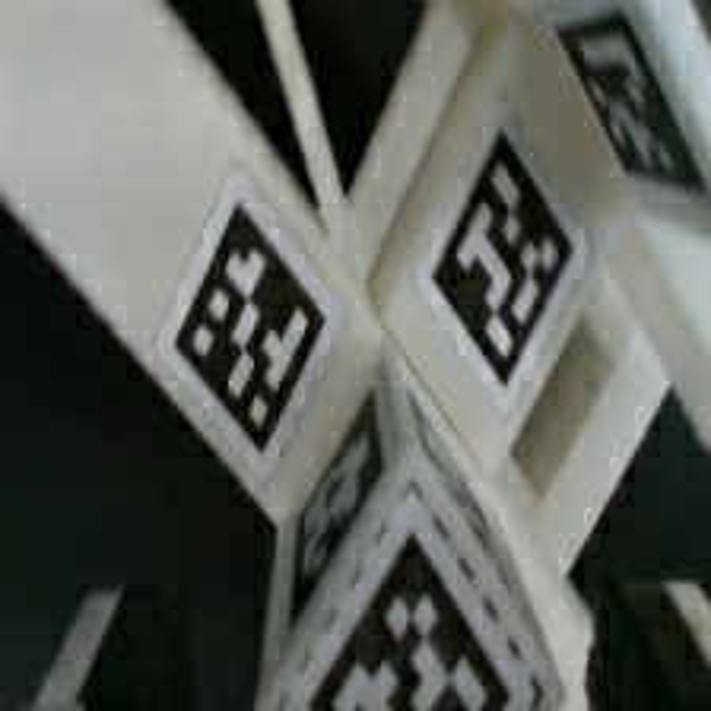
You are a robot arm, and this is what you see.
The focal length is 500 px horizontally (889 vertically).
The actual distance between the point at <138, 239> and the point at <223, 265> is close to 1.5 centimeters.
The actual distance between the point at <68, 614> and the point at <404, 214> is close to 18.0 centimeters.
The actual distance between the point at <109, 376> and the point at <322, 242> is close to 12.8 centimeters.
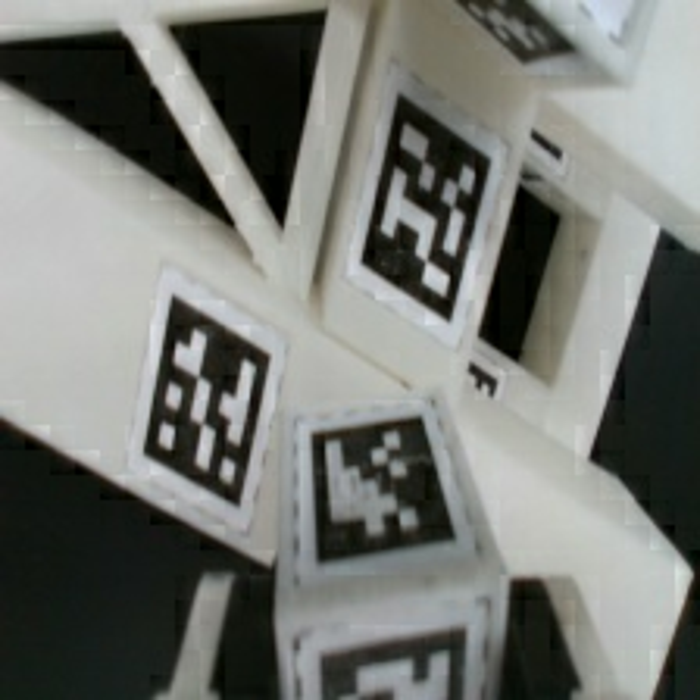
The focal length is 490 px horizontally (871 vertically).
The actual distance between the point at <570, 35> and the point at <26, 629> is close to 23.6 centimeters.
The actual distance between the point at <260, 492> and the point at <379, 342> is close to 3.1 centimeters.
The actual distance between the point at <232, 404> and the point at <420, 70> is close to 5.3 centimeters.
